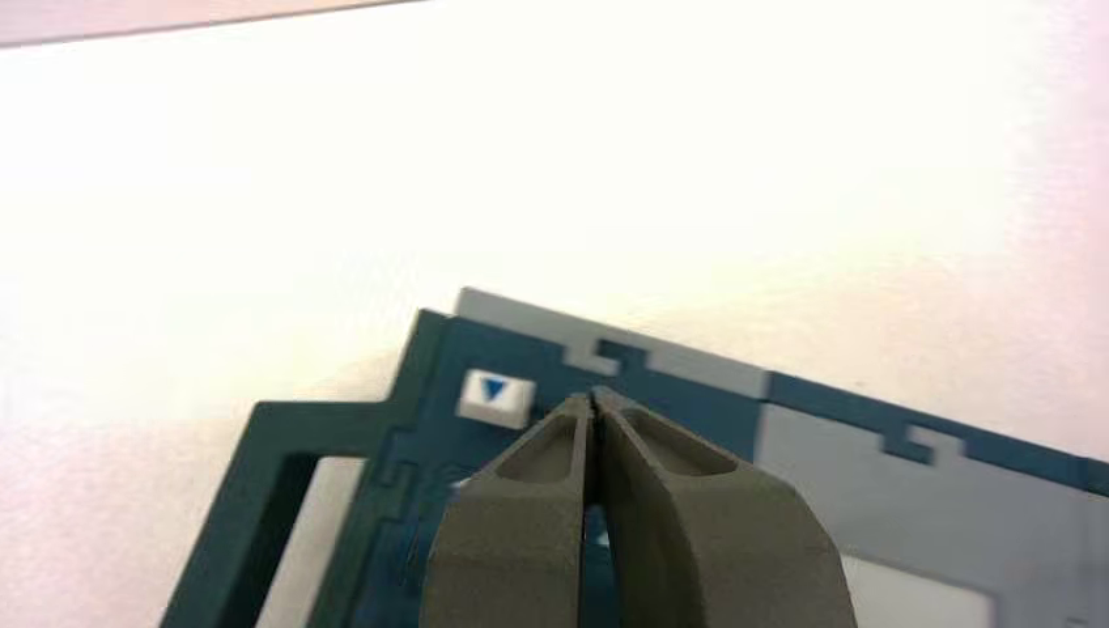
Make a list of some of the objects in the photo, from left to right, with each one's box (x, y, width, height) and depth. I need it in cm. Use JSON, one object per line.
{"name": "blue gray puzzle board", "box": [352, 290, 757, 338], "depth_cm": 16.4}
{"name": "white cube", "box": [456, 369, 79, 61], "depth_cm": 16.0}

